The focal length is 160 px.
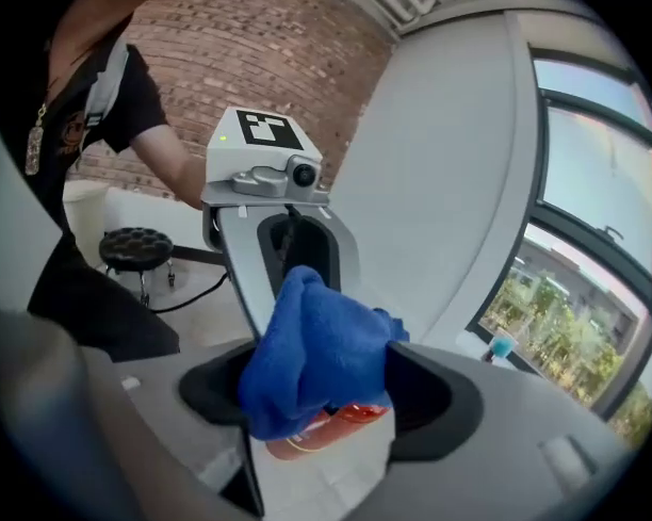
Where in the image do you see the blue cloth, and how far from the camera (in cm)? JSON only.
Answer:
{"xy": [314, 352], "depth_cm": 6.6}

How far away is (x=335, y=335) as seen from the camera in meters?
0.07

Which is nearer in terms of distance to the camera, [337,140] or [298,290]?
[298,290]

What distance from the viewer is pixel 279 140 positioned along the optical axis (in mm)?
119

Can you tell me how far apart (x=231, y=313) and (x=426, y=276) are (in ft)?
2.84

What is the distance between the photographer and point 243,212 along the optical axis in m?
0.11

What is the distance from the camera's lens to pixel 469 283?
428 mm

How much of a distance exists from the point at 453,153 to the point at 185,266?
4.939 ft

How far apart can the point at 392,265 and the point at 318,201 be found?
644 mm

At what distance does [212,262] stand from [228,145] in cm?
108.3

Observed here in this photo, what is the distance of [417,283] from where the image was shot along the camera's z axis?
1.947 ft

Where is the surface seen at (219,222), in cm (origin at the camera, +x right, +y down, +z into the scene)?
(-7.6, -2.8, 10.3)

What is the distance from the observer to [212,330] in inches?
21.33

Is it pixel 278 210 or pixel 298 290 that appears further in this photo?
pixel 278 210

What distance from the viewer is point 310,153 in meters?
0.13

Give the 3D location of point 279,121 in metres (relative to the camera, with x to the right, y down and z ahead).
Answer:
(-0.046, -0.137, 0.128)

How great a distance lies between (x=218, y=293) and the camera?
75.4 centimetres

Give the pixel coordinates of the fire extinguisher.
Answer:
(330, 428)

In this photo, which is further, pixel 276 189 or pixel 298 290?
pixel 276 189
